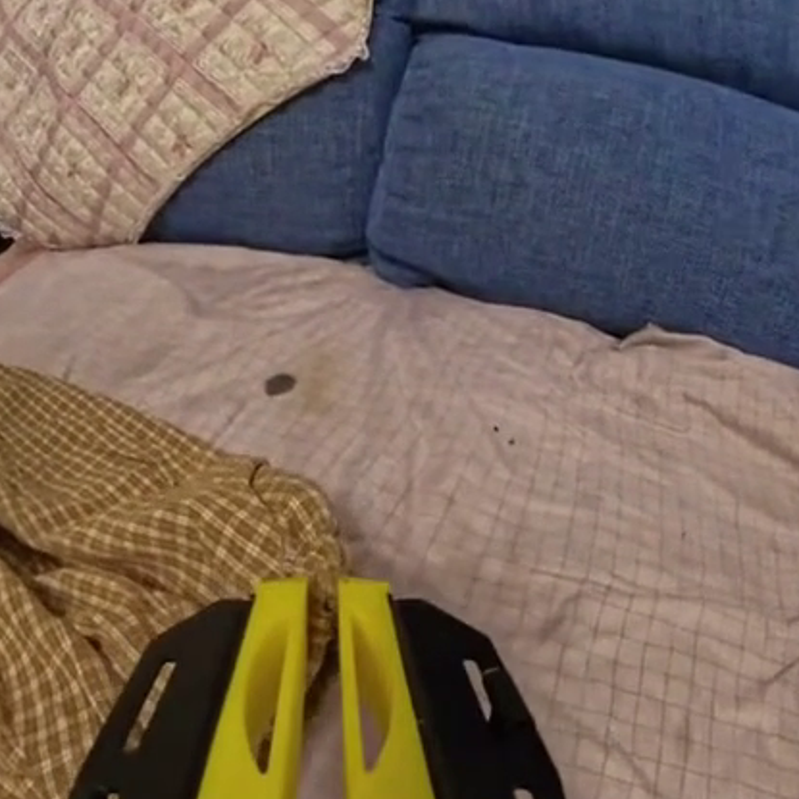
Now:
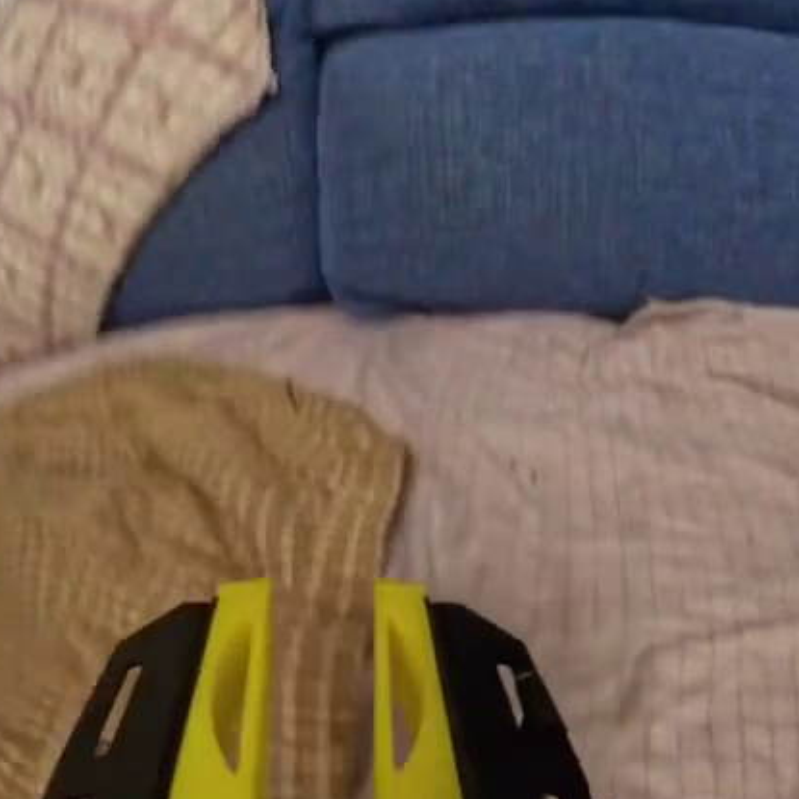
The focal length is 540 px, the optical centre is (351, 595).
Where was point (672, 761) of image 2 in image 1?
[579, 680]
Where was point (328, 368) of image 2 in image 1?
[350, 315]
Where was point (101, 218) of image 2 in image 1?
[174, 135]
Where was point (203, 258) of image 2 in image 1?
[260, 193]
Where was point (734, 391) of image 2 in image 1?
[701, 416]
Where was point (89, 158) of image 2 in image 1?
[177, 79]
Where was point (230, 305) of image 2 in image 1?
[273, 241]
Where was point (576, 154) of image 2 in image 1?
[615, 185]
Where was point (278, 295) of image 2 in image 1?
[320, 242]
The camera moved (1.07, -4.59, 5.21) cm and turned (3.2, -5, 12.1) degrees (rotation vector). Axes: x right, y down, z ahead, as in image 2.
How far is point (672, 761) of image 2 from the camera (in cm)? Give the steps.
In image 1: (579, 680)
Lens distortion: too large to triangulate
Estimated depth ≈ 23.1 cm
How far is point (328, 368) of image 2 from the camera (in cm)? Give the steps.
In image 1: (350, 315)
Lens distortion: too large to triangulate
Estimated depth ≈ 49.7 cm
